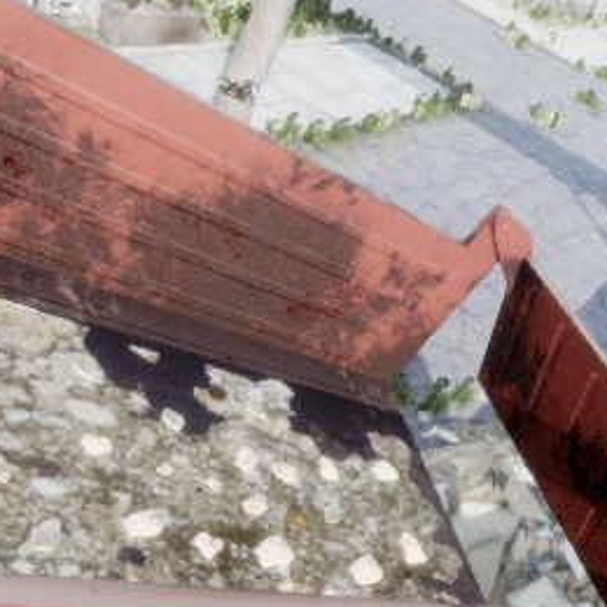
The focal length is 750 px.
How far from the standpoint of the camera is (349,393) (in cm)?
572

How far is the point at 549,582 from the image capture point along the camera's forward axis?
5.83 meters

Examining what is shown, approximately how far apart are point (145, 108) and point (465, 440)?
518 cm

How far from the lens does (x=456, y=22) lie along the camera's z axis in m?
23.1

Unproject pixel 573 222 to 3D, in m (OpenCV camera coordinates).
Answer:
(5.09, -1.52, 13.34)

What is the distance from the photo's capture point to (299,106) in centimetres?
1385

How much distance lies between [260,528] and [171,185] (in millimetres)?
1985

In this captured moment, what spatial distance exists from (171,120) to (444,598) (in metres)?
3.20

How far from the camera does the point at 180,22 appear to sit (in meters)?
14.1

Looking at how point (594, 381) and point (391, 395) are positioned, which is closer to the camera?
point (594, 381)

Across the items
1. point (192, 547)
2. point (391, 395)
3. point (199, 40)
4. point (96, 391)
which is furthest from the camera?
point (199, 40)

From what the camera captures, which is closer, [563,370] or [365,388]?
[563,370]

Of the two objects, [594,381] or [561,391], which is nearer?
[594,381]

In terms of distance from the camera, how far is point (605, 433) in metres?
4.77

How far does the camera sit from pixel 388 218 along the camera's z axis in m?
5.08

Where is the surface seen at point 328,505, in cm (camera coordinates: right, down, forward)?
(18, 116, 451)

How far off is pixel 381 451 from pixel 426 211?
7.28m

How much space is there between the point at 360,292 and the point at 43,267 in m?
2.04

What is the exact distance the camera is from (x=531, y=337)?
5.58 meters

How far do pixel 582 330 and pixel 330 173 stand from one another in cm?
203

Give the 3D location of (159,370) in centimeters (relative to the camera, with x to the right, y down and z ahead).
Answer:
(-79, 37, 467)

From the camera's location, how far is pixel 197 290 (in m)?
5.11

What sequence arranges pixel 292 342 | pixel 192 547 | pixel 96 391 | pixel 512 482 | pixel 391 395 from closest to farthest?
pixel 192 547 < pixel 96 391 < pixel 292 342 < pixel 391 395 < pixel 512 482
